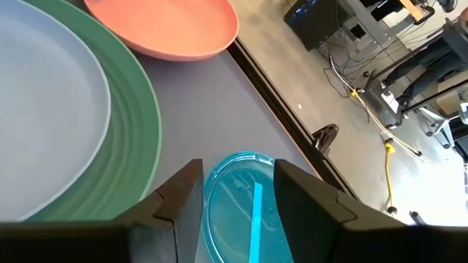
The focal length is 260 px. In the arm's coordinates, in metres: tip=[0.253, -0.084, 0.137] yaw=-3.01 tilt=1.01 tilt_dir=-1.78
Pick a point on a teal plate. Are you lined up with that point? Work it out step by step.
Teal plate: at (242, 214)
Going straight down, the gripper lands at: (149, 233)
Offset right in the image ≈ 0.102 m
Offset up in the image ≈ 0.030 m
Image right, in the arm's axes = (cos(yaw), sin(yaw)) = (cos(-3.01), sin(-3.01)) = (-0.991, -0.131)
Image up, in the arm's axes = (-sin(yaw), cos(yaw)) = (0.131, -0.991)
Move = offset right × image right + offset up × image up = 0.102 × (-0.991, -0.131) + 0.030 × (0.131, -0.991) = (-0.097, -0.043) m
Goal = tip + move = (0.253, -0.084) + (-0.097, -0.043) = (0.156, -0.127) m
Length of the move = √((-0.097)² + (-0.043)²) = 0.106 m
Lined up (within 0.02 m)? 0.106 ≥ 0.02, so no
